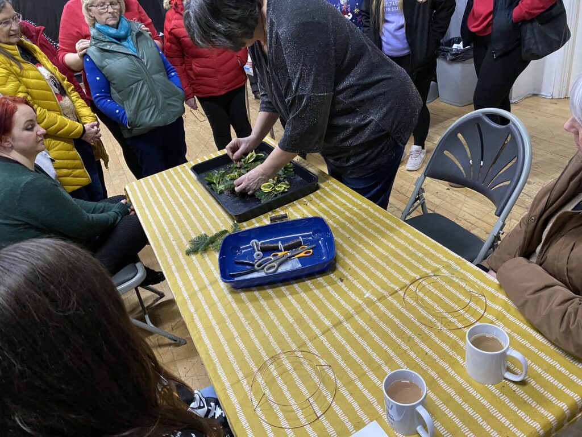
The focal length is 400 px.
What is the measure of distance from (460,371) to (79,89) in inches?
104

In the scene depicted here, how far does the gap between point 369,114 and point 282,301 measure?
72cm

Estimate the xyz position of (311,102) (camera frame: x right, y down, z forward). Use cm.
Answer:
(6, -35, 123)

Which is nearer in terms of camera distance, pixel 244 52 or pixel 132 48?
pixel 132 48

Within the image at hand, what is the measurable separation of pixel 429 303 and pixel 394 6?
2439mm

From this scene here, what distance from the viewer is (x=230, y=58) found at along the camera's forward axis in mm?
2668

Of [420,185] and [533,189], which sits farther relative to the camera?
[533,189]

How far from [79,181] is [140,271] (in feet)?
2.49

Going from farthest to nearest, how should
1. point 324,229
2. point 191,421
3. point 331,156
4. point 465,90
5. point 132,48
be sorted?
point 465,90 → point 132,48 → point 331,156 → point 324,229 → point 191,421

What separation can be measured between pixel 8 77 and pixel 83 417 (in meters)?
1.84

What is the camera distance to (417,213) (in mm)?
2490

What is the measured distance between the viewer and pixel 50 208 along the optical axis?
146 centimetres

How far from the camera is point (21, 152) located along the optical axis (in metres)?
1.56

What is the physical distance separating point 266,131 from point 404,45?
163cm

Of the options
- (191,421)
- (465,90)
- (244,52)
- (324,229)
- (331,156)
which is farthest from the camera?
(465,90)

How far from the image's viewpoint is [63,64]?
2352 mm

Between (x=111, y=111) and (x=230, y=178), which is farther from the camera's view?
(x=111, y=111)

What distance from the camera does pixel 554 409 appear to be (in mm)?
716

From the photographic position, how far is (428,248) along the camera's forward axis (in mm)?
1145

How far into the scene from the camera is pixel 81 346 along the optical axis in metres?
0.59

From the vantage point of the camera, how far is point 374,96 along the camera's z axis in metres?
1.36

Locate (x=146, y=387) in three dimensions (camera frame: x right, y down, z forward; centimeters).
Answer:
(-25, 29, 69)

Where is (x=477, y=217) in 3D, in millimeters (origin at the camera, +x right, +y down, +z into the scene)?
(1125, -5, 2428)
